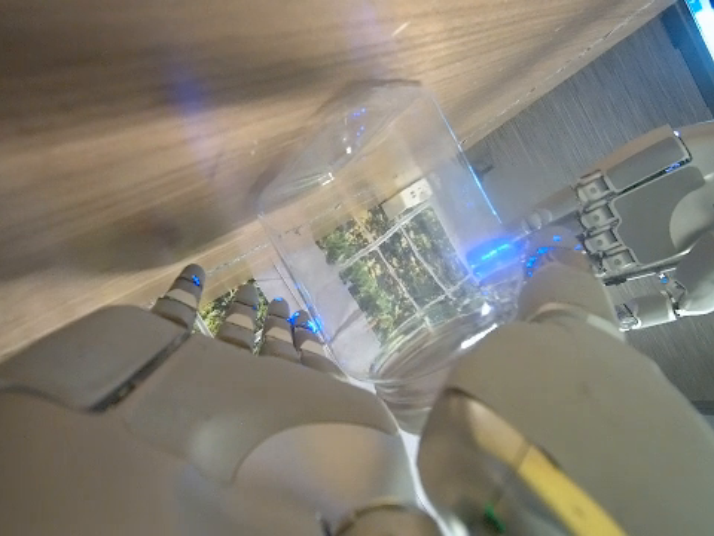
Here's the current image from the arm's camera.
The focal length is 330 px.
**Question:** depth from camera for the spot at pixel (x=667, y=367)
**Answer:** It's about 1642 millimeters away.

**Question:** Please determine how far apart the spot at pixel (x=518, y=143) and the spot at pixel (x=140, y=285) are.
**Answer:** Best guess: 1597 millimeters.

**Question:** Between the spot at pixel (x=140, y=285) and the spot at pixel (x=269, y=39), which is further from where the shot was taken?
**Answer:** The more distant is the spot at pixel (x=140, y=285).

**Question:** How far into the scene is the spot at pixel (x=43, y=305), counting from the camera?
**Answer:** Close to 132 millimeters.

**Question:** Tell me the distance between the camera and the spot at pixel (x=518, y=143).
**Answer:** I'd say 1491 millimeters.

